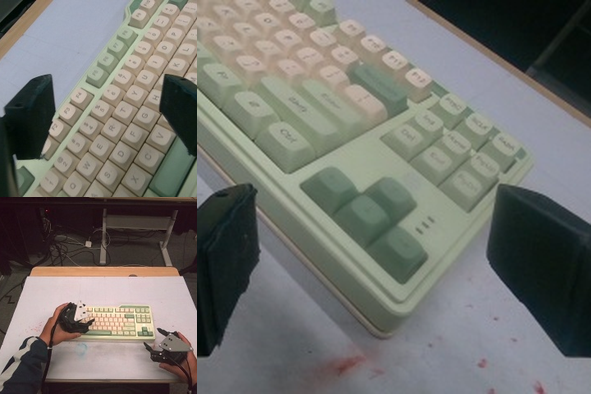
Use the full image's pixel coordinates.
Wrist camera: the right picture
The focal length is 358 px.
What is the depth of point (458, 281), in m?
0.175
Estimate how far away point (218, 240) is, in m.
0.073
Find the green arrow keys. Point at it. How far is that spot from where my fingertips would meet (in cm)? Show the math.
Where the fingertips would meet: pixel (373, 217), depth ≈ 11.2 cm
Green arrow keys: pixel (368, 217), depth ≈ 14.0 cm
Ahead = object depth - fingertip depth = 14.0 - 11.2 = 2.8 cm
Right of the fingertips ≈ 0.0 cm
Down from the fingertips ≈ 0.2 cm
Distance = sqrt(ahead^2 + right^2 + down^2) = sqrt(2.8^2 + 0.0^2 + 0.2^2) = 2.8 cm
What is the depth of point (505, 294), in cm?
18.0
